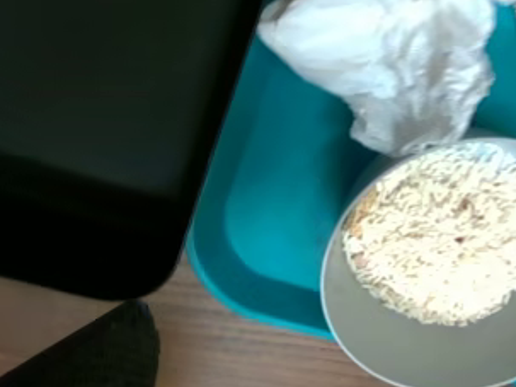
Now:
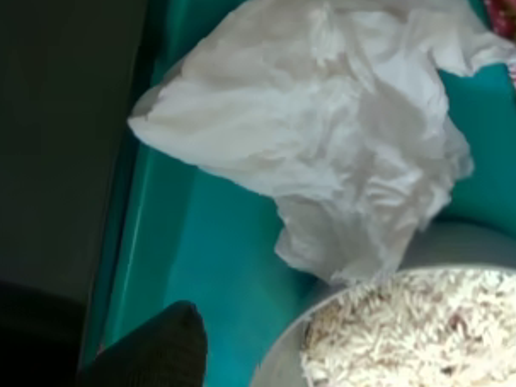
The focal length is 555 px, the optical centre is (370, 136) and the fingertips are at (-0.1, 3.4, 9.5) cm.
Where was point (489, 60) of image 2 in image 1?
out of view
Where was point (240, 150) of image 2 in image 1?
[341, 53]
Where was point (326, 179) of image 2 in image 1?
[397, 79]
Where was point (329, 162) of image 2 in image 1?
[408, 62]
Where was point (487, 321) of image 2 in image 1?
[488, 203]
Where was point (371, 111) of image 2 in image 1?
[443, 25]
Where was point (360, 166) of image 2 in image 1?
[433, 63]
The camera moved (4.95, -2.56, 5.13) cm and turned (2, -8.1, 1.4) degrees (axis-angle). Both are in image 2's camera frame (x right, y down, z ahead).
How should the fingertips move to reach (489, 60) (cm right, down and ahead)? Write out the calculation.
Same point in image 1: out of view, so can't triangulate
Estimated depth ~ 13.8 cm
Right of the camera = (x - centre x) * depth / focal length = (489 - 370) * 13.8 / 555 = 3.0 cm
Down from the camera = (y - centre y) * depth / focal length = (60 - 136) * 13.8 / 555 = -1.9 cm
From the fingertips = (right, down, depth) - fingertips = (3.0, -1.9, 13.8) - (-0.1, 3.4, 9.5) = (3.1, -5.3, 4.3) cm
If I closed now, would that point be between the fingertips? no
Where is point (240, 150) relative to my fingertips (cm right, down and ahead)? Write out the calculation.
Same point in image 1: (341, 53)
Lens distortion: small
With the camera's turn undone = (341, 53) rotated by (-2, 8.1, -1.4) degrees = (418, 72)
Disparity in x = 418 - 240 = 178 px
Pixels from centre = 418 - 370 = 48 px
Depth = (focal length * move right - pixels from centre * move ahead) / disparity = (555 * 4.95 - 48 * 5.13) / 178 = (2747.25 - 246.24) / 178 = 2501.01 / 178 = 14.1 cm
Right of the camera = (x - centre x) * depth / focal length = (240 - 370) * 14.1 / 555 = -3.3 cm
Down from the camera = (y - centre y) * depth / focal length = (150 - 136) * 14.1 / 555 = 0.4 cm
From the fingertips = (right, down, depth) - fingertips = (-3.3, 0.4, 14.1) - (-0.1, 3.4, 9.5) = (-3.2, -3.0, 4.6) cm
If I closed now, would that point be between the fingertips? no
